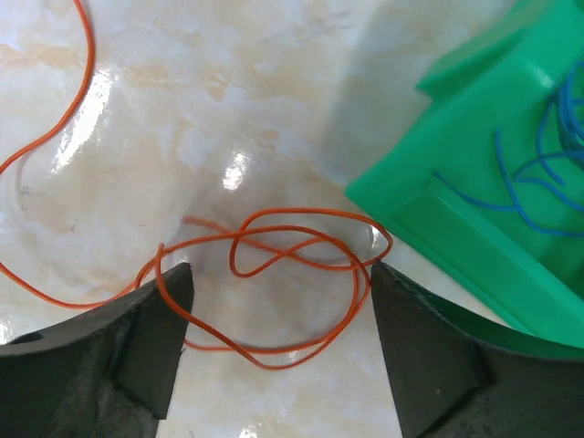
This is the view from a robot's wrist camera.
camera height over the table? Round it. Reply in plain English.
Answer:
It's 15 cm up.
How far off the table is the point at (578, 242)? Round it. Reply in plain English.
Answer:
Its height is 0 cm.
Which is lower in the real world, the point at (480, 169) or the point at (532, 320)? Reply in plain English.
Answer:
The point at (480, 169) is lower.
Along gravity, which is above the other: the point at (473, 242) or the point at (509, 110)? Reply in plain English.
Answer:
The point at (509, 110) is higher.
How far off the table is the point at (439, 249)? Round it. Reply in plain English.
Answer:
Its height is 4 cm.
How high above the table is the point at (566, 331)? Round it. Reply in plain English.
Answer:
It's 4 cm up.
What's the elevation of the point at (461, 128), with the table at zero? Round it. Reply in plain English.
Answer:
Its height is 7 cm.
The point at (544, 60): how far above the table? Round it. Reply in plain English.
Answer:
Its height is 8 cm.
